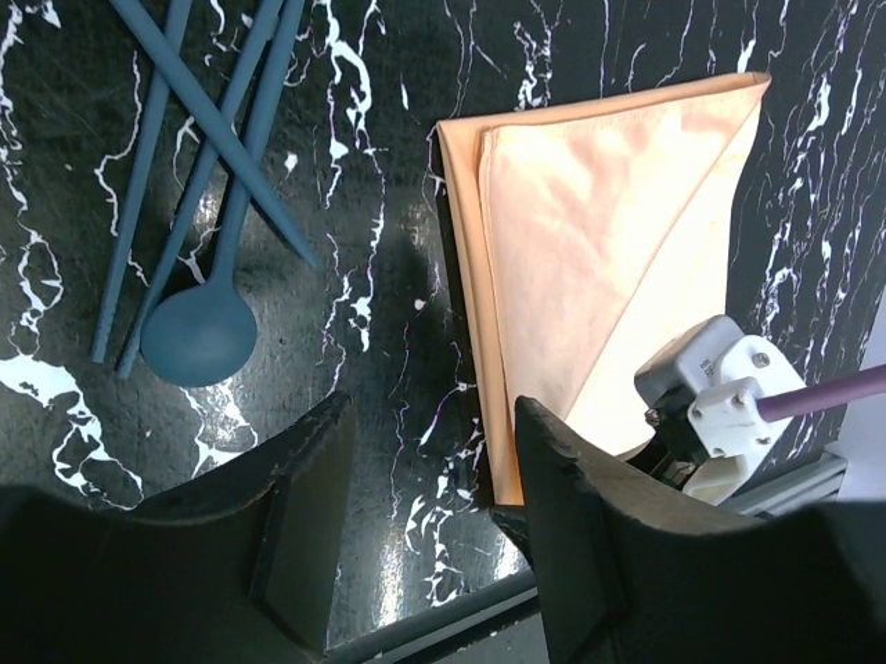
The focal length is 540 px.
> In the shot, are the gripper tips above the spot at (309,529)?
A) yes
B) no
A)
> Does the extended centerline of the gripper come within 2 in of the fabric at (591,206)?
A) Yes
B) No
B)
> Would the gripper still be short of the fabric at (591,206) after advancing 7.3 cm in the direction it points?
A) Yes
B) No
A)
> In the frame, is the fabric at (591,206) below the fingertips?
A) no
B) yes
A)
